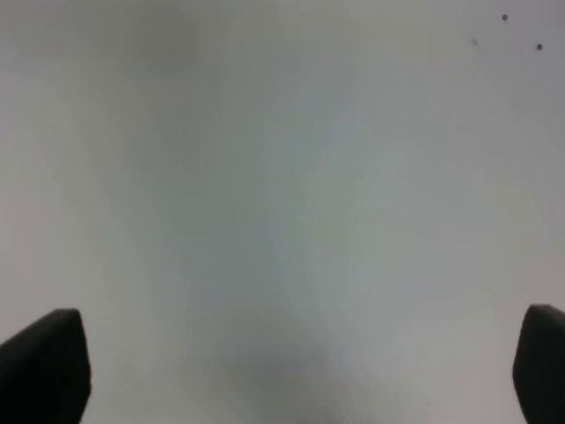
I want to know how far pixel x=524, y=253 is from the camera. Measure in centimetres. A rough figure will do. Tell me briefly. Somewhere near 30 cm.
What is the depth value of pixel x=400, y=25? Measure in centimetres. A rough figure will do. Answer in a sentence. I'd estimate 30 cm.
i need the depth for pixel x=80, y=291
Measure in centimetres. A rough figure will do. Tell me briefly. Approximately 35 cm.
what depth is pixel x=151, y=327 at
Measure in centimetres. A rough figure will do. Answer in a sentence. It's 34 cm away.
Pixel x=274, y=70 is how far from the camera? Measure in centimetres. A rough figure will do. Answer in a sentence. It's about 31 cm away.
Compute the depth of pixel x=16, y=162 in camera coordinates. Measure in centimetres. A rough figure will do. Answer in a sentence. It's about 35 cm away.
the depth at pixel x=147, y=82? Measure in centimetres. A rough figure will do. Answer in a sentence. The camera is 33 cm from pixel x=147, y=82.
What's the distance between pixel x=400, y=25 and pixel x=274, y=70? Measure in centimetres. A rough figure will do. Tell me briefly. Estimated: 7 cm.
